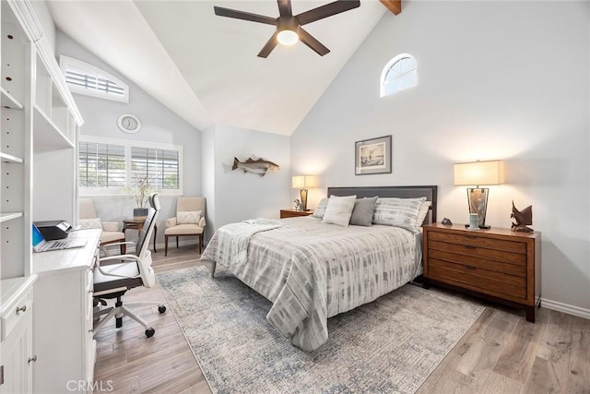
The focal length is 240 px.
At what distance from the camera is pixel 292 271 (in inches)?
72.5

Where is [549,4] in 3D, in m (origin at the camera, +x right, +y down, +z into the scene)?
(2.48, -1.87, 2.33)

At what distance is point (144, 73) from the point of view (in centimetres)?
398

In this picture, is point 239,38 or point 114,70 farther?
point 114,70

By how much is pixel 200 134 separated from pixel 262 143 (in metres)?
1.37

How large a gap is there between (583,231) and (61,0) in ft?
21.0

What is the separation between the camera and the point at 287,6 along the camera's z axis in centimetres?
216

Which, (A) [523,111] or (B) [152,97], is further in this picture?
(B) [152,97]

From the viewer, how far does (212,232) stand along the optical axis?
15.5 feet

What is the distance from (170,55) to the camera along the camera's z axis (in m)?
3.30

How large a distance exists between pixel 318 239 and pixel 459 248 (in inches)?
60.0

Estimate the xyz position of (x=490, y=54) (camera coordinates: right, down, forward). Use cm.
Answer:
(222, -161, 271)

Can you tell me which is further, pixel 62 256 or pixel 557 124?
pixel 557 124

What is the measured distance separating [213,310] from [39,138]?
78.8 inches

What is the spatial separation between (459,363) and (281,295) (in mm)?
1272

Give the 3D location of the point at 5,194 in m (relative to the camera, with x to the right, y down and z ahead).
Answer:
(-1.30, -0.01, 1.07)

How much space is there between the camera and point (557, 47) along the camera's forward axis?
90.8 inches

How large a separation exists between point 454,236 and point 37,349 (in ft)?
10.7

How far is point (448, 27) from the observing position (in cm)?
304

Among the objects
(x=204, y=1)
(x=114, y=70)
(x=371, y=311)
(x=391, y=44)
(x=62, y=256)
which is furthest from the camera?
(x=114, y=70)

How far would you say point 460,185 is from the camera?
2.91m

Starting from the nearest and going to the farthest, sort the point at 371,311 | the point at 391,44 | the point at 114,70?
the point at 371,311 < the point at 391,44 < the point at 114,70

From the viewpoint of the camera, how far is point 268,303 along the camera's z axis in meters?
2.43
